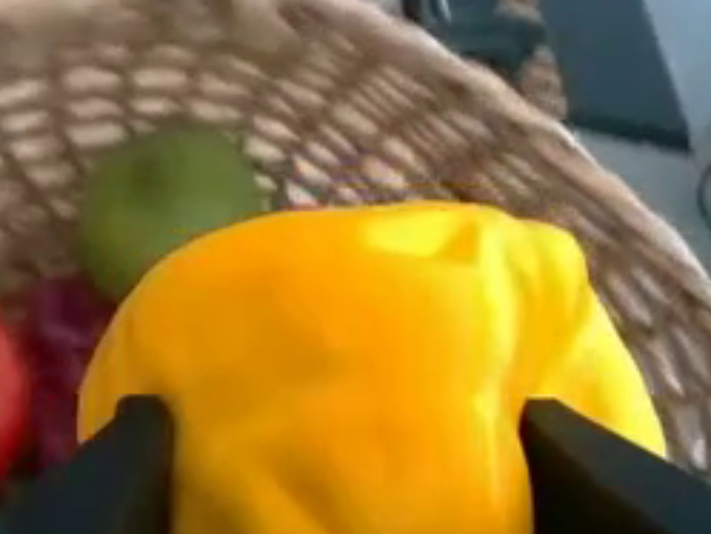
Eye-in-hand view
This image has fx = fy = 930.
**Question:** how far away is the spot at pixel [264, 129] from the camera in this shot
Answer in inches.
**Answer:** 14.2 inches.

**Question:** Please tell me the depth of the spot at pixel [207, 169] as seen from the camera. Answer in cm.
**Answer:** Its depth is about 34.4 centimetres.

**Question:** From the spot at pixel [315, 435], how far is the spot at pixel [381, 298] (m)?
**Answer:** Best guess: 0.016 metres.

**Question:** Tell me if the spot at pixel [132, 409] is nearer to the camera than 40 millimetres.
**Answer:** Nope.

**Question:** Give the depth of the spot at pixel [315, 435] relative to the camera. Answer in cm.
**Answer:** 8.8 centimetres, roughly.

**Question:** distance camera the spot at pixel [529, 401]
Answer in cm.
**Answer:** Estimated at 10.6 centimetres.

